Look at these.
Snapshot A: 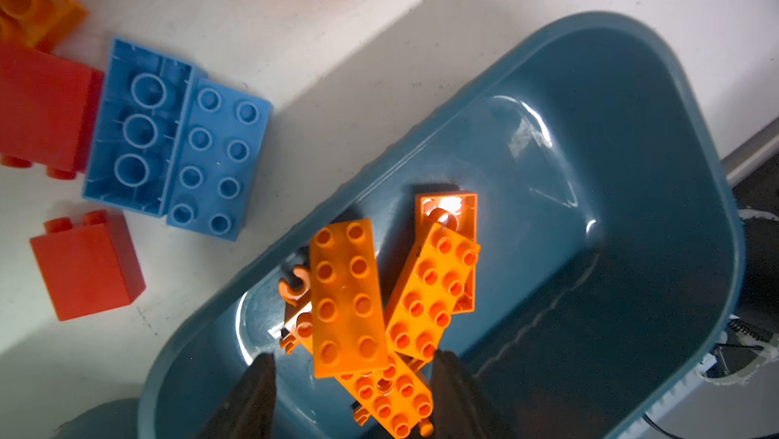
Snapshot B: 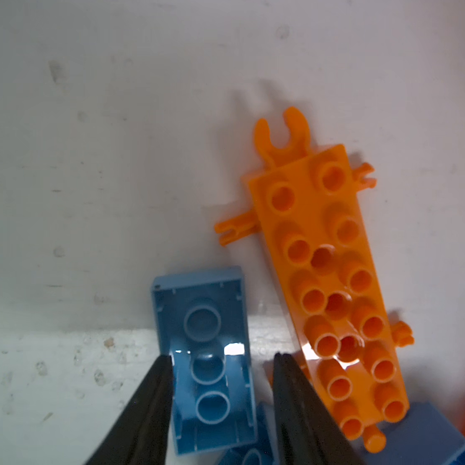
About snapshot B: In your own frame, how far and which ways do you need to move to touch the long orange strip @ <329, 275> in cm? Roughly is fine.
right by 4, up by 3, forward by 1
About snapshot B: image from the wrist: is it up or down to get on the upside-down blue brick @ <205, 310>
up
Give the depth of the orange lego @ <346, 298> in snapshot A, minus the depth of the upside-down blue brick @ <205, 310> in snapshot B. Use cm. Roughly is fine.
4
